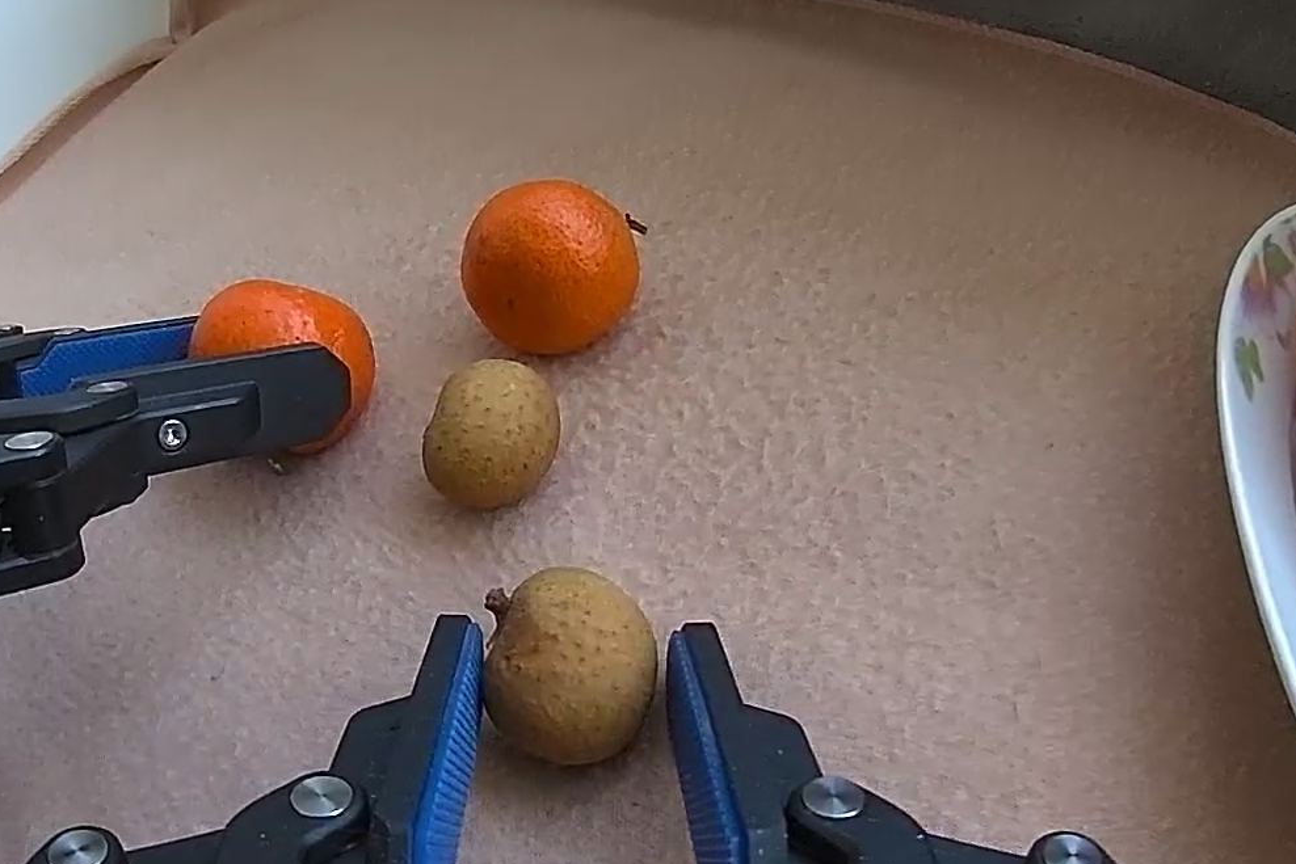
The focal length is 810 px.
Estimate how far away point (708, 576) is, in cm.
13.7
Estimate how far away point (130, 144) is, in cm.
28.2
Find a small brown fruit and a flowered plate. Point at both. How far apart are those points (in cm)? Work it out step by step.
Small brown fruit: at (571, 682), depth ≈ 10.9 cm
Flowered plate: at (1257, 426), depth ≈ 10.2 cm
Gap across the image ≈ 12.5 cm
Depth gap = 10.9 - 10.2 = 0.7 cm
Total distance = √(gap across the image² + depth gap²) = √(12.5² + 0.7²) = 12.5 cm
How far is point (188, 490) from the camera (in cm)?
16.9
